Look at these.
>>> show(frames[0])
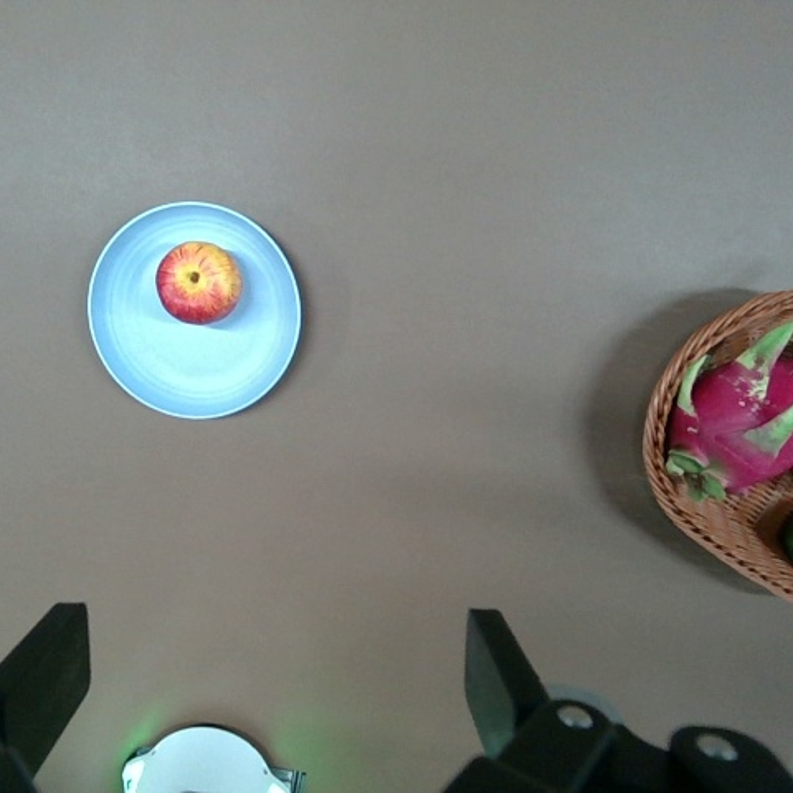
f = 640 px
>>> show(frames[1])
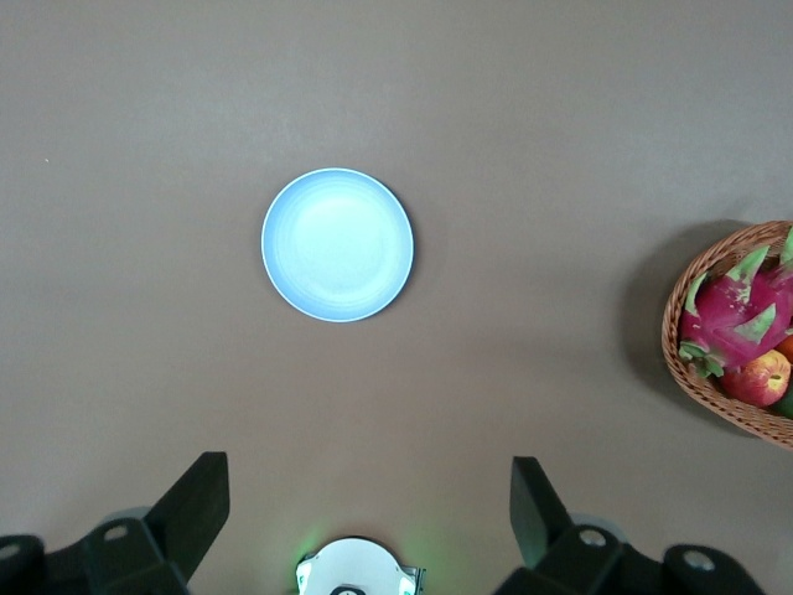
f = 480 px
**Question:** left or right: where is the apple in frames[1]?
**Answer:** Right.

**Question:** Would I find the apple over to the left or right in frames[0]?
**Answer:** Left.

